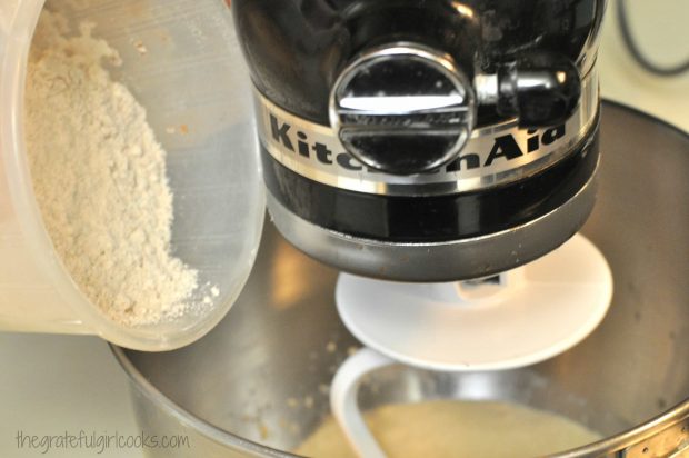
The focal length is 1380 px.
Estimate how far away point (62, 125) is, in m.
0.562
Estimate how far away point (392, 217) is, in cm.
46.7
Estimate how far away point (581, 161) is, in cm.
48.6
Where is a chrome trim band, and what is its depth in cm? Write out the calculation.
Location: (471, 163)
Edge pixels: (271, 153), (591, 127)
Size in the image = sqrt((591 - 271)**2 + (153 - 127)**2) = 321 px
Actual size ~ 10.8 cm
Distance from the camera = focal length * actual size / size in the image = 1380 * 10.8 / 321 = 46.4 cm
